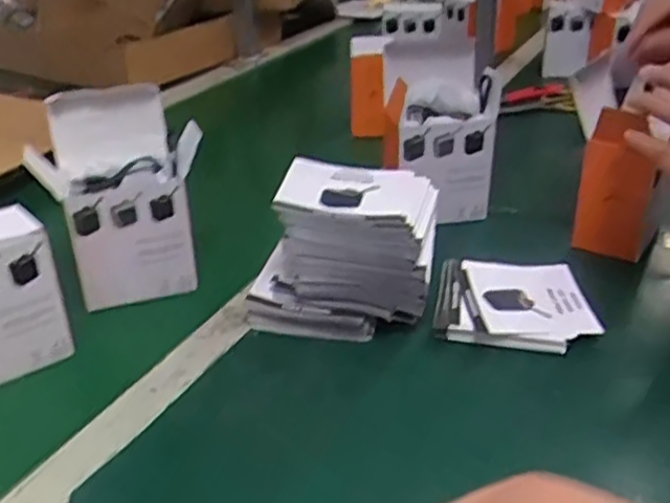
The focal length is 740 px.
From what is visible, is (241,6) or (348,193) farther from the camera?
(241,6)

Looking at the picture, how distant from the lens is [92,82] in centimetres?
117.5

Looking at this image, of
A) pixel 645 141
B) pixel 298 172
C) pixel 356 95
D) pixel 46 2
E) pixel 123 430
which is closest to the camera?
pixel 123 430

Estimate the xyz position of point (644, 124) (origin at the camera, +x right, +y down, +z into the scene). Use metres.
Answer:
(0.245, -0.101, 0.581)

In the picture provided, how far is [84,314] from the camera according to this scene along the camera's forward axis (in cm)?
63.5

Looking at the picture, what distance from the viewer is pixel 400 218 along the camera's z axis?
560 millimetres

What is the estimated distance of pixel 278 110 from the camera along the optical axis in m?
1.844

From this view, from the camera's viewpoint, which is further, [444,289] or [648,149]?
[444,289]

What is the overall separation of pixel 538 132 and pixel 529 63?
0.202m

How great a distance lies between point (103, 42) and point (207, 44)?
164mm

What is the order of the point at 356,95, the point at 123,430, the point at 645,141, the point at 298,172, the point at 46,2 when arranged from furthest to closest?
the point at 46,2
the point at 356,95
the point at 298,172
the point at 645,141
the point at 123,430

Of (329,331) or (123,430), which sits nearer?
(123,430)

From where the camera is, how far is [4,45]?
1208mm

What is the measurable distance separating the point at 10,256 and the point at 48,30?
0.744m

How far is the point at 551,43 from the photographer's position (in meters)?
1.163

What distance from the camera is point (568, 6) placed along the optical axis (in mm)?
1097

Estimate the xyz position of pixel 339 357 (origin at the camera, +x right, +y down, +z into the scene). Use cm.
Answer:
(0.4, 8.7, 60.2)

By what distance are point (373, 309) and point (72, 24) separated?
2.606 feet

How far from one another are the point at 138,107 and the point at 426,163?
0.906 feet

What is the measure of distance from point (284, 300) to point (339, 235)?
76 mm

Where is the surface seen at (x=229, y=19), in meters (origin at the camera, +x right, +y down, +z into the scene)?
(-0.176, -0.388, 1.236)

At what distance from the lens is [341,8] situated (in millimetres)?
1603

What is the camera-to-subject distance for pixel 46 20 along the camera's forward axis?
1.148 meters
